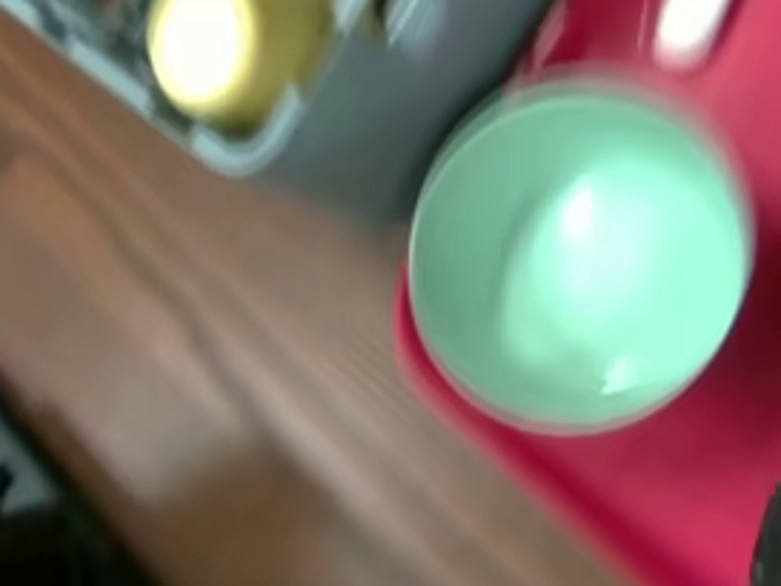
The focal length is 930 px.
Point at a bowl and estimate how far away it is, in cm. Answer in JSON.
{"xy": [582, 227], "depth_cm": 36.2}
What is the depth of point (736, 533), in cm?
31.1
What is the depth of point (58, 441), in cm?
51.1
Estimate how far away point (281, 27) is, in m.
0.352
